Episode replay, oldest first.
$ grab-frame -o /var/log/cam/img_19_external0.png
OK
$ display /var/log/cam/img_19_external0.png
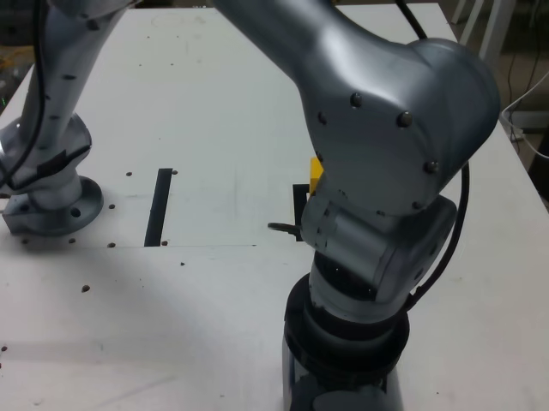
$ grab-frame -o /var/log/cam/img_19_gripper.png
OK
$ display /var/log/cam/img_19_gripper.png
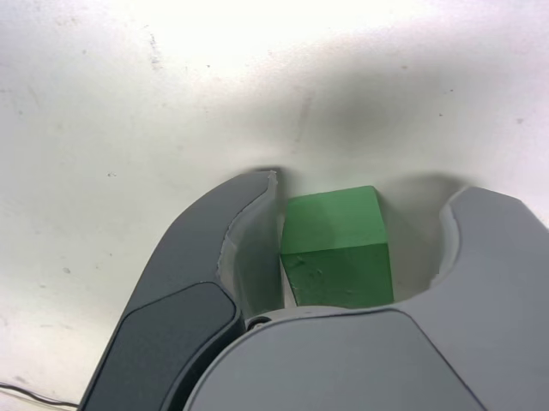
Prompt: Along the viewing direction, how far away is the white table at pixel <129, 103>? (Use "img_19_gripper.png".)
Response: 5.4 in.

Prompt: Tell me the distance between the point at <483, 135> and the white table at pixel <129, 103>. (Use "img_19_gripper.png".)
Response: 5.5 in.

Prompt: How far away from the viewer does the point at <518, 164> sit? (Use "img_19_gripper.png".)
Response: 5.2 in.

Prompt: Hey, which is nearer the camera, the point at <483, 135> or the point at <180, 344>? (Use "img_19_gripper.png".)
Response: The point at <180, 344>.

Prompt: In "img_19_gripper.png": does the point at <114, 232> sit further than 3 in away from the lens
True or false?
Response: True.

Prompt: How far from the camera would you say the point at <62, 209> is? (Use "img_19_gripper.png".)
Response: 6.8 in.

